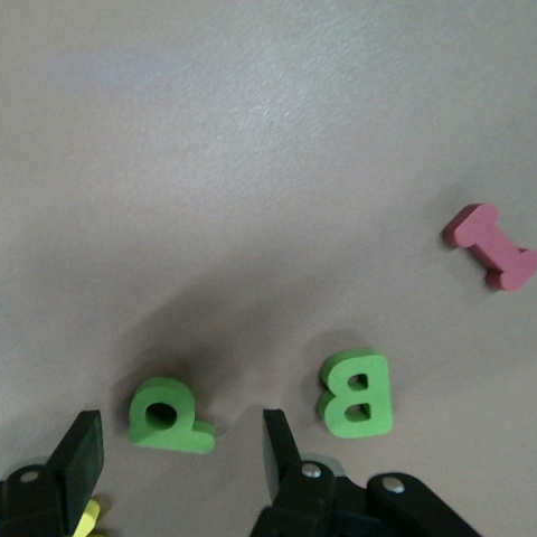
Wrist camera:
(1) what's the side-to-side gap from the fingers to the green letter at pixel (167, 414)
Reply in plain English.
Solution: Around 0.6 cm to the left.
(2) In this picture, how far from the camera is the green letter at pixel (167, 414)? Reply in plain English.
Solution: About 16.3 cm from the camera.
